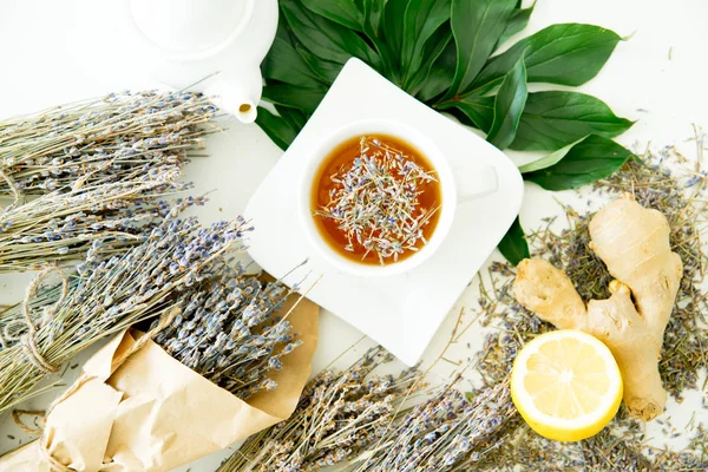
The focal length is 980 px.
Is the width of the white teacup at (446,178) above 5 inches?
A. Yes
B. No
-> B.
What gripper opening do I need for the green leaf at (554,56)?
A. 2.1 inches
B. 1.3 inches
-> B.
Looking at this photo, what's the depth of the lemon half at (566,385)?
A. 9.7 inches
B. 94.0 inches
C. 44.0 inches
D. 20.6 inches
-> D.
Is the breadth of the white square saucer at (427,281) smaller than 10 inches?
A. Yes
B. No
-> A.
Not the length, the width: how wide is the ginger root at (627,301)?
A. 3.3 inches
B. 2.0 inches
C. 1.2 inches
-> A.
